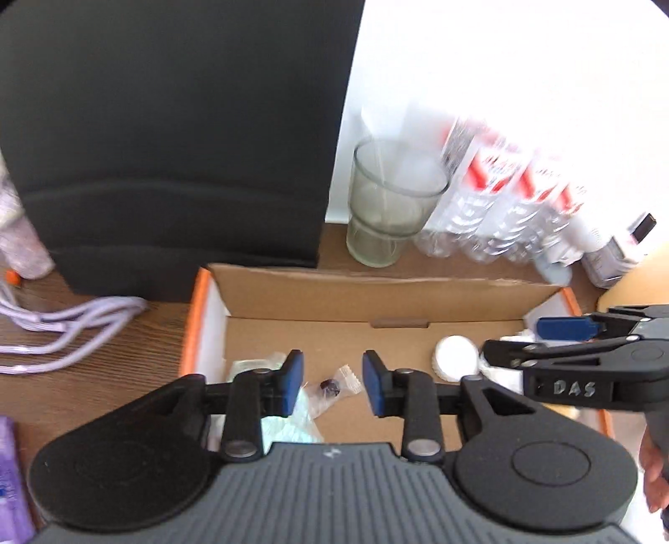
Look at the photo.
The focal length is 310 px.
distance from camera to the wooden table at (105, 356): 21.5 centimeters.
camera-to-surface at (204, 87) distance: 12.0 centimeters.
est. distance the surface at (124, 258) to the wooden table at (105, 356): 8.9 centimeters.
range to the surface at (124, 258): 21.6 centimeters.
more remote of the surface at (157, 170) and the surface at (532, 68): The surface at (532, 68).
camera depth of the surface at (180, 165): 15.6 centimeters.
